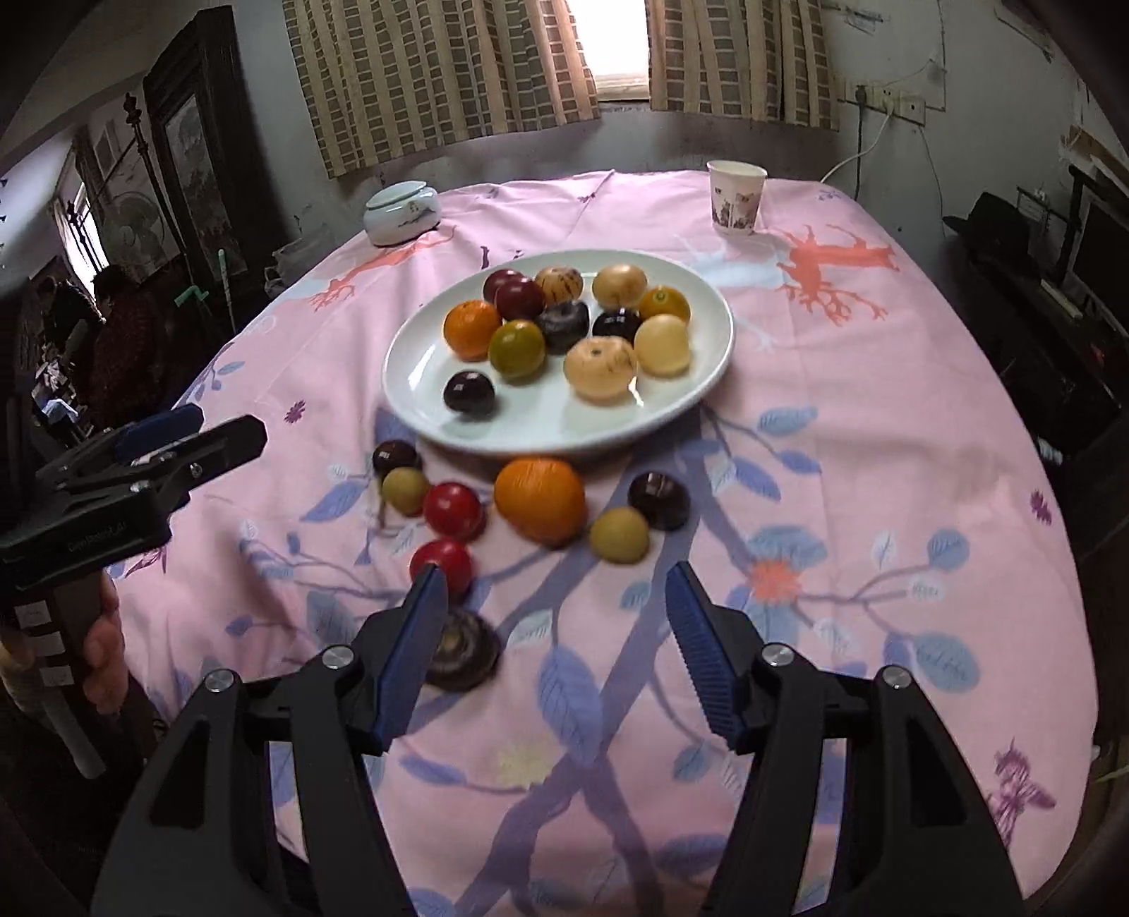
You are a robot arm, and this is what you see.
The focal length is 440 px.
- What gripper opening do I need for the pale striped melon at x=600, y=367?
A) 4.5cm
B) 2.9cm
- A
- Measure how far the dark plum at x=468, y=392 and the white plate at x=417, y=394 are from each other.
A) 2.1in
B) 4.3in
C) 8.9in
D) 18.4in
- A
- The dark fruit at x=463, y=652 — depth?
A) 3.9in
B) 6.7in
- B
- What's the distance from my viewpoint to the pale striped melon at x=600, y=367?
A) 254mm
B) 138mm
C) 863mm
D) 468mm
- A
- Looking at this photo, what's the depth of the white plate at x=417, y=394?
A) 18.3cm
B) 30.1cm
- B
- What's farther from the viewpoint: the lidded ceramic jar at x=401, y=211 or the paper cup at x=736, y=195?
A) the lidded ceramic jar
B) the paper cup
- A
